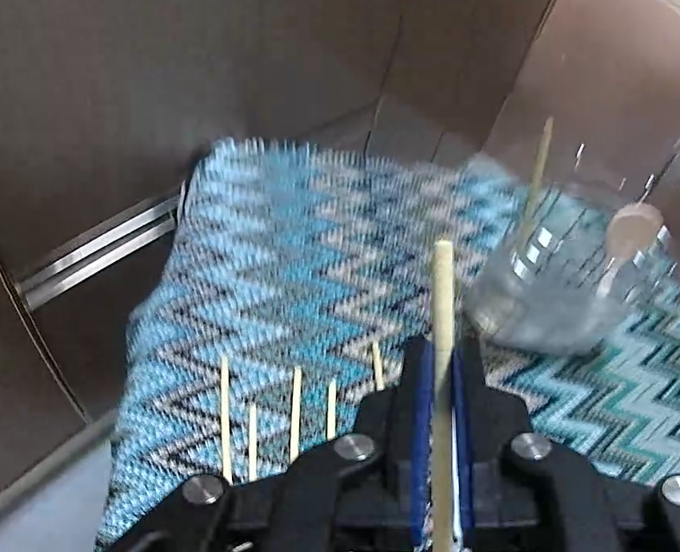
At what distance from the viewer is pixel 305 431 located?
34.4 cm

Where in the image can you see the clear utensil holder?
(563, 295)

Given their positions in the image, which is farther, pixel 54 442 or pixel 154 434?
pixel 54 442

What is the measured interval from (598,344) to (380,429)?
1.408 ft

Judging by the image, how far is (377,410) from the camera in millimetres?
98

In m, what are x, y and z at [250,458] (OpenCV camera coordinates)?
(-0.066, 0.126, 0.323)

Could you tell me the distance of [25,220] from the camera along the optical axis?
0.375 metres

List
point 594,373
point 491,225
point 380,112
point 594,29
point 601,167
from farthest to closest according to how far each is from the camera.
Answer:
1. point 601,167
2. point 594,29
3. point 380,112
4. point 491,225
5. point 594,373

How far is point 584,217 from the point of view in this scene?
35.1 centimetres

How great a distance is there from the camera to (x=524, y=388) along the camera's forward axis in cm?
39.8

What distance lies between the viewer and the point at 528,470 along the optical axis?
0.244 ft

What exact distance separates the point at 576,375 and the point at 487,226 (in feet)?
0.631

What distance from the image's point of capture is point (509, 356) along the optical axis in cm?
41.7

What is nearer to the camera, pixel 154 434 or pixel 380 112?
pixel 154 434

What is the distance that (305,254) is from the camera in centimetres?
44.9

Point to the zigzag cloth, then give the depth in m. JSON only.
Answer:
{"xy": [291, 244], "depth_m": 0.455}

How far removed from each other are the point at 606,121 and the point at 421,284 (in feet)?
2.869

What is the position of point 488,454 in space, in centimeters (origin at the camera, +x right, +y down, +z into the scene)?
(2.5, 3.3, 8.2)

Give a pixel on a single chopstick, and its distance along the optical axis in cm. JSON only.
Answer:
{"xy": [441, 323], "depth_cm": 12.5}

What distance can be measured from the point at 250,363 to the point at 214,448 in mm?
76
